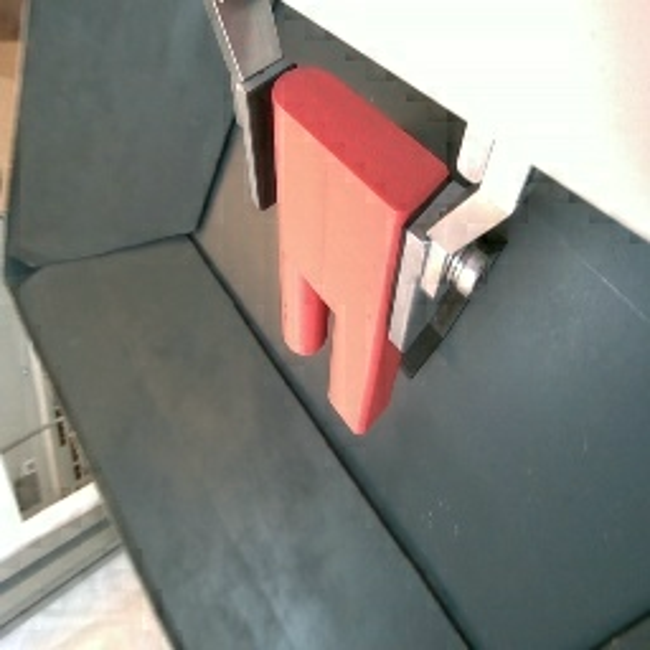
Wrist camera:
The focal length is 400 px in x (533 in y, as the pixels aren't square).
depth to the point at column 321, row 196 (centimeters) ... 12.2
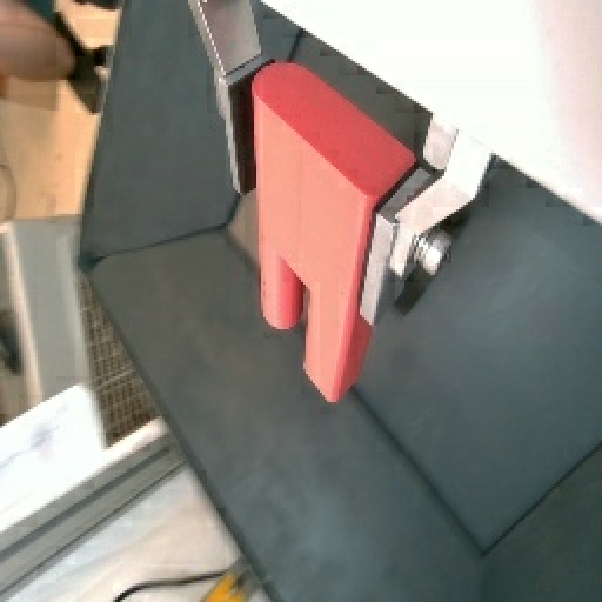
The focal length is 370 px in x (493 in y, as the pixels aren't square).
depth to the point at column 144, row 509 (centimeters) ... 51.7
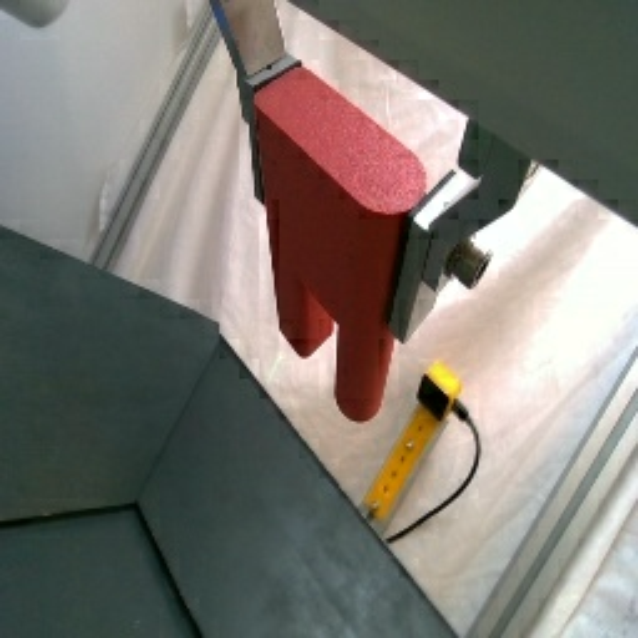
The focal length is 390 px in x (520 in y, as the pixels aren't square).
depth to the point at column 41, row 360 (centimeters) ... 39.4
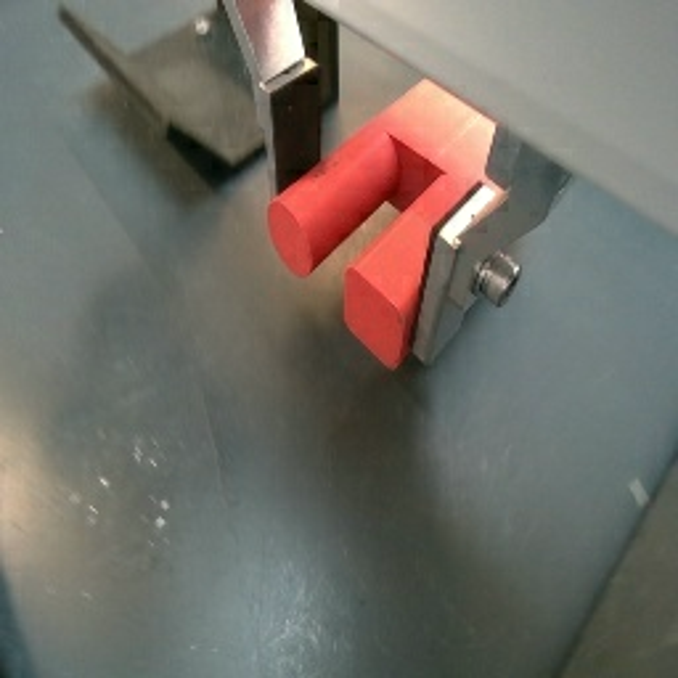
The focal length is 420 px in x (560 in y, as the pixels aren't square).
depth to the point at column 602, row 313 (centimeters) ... 17.4
